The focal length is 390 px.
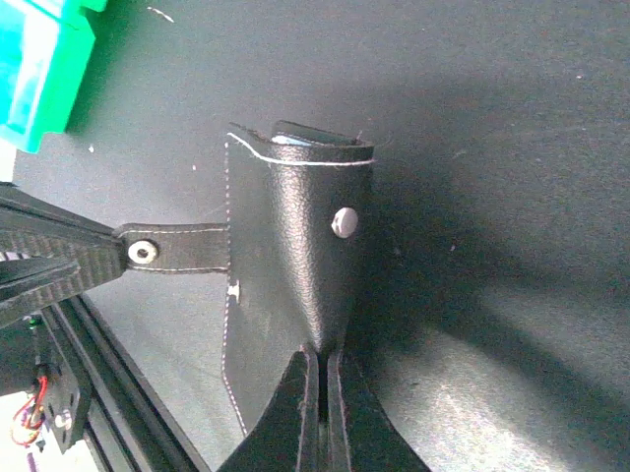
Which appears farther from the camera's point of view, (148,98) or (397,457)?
(148,98)

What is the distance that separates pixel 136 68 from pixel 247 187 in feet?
0.722

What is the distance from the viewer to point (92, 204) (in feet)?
1.029

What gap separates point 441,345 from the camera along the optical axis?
12.1 cm

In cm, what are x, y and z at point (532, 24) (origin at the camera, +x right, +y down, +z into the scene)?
(6.3, -6.0, 10.8)

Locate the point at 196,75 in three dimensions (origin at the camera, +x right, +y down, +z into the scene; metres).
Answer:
(-0.066, -0.093, 0.219)

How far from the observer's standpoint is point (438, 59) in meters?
0.125

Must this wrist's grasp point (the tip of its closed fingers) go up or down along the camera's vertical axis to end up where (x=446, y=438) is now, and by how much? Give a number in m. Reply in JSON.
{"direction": "down", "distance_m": 0.029}

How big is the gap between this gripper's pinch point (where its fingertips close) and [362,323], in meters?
0.048

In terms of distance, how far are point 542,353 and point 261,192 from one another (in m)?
0.087

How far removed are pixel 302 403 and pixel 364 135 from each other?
0.337 feet

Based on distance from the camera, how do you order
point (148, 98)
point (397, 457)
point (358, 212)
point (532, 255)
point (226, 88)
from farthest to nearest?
point (148, 98) > point (226, 88) > point (532, 255) > point (358, 212) > point (397, 457)

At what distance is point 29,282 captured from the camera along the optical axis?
0.465 feet

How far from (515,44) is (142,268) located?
0.481 ft

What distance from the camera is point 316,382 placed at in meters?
0.079

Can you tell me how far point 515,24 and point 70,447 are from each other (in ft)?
1.274

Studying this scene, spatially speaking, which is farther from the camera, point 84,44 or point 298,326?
point 84,44

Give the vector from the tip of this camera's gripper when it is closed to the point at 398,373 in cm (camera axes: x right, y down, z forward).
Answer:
(2.7, 1.3, 3.5)

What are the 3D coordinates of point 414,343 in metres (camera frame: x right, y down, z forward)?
(0.034, 0.035, 0.127)

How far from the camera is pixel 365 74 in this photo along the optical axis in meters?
0.144

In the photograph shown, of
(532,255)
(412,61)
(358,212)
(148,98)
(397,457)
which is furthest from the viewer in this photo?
(148,98)

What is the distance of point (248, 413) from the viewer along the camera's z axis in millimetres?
132

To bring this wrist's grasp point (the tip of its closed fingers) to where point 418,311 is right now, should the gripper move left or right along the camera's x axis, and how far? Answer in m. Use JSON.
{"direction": "right", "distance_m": 0.033}

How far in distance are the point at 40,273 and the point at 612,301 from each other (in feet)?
0.605

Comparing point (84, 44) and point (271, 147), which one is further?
point (84, 44)

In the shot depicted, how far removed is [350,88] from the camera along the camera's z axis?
148 millimetres

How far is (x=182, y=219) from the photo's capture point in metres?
0.222
